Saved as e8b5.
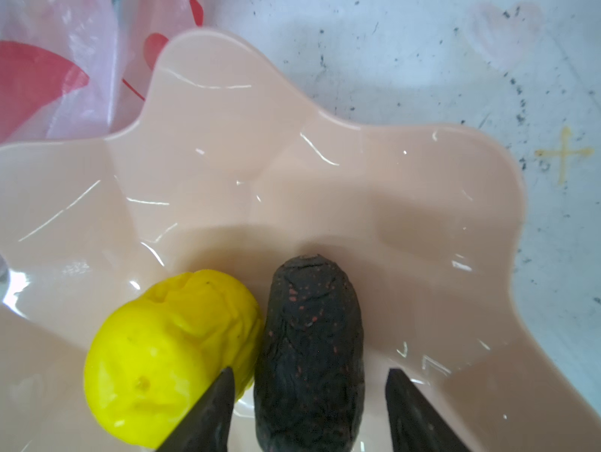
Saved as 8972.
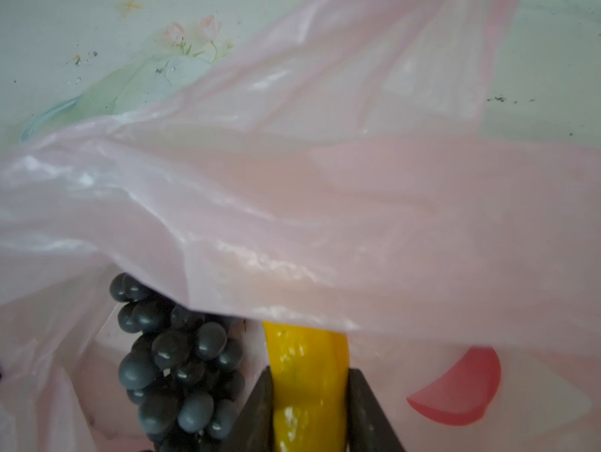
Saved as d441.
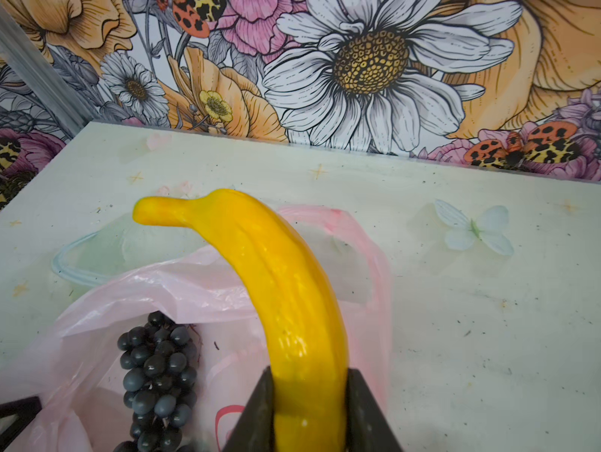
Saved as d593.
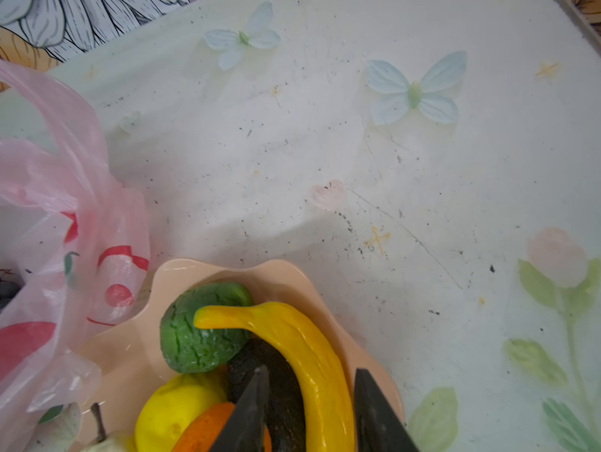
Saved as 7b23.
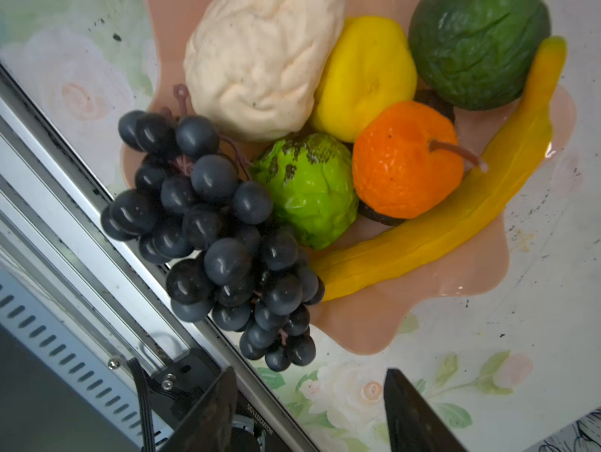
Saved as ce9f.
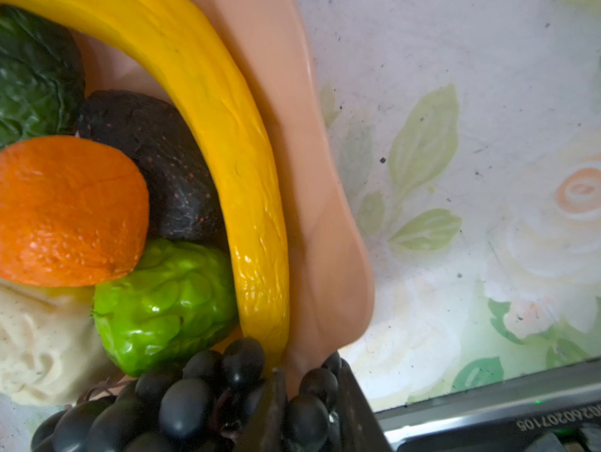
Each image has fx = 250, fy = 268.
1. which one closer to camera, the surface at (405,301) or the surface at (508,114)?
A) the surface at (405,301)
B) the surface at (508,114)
B)
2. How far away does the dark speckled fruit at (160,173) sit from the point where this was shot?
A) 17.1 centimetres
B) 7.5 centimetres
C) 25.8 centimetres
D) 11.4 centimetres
D)
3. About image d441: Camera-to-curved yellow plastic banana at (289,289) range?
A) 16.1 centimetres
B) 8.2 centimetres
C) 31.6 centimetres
B)
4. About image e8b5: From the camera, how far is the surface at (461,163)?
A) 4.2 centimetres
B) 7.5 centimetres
B)
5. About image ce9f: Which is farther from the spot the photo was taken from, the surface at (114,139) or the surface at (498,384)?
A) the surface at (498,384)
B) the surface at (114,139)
A)
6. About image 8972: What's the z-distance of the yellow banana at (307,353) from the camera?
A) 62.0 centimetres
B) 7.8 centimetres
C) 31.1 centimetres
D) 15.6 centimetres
B)
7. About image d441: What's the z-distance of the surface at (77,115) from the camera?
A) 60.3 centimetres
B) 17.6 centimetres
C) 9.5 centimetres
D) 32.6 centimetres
A)
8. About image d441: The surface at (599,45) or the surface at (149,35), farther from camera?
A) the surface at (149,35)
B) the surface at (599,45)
A)
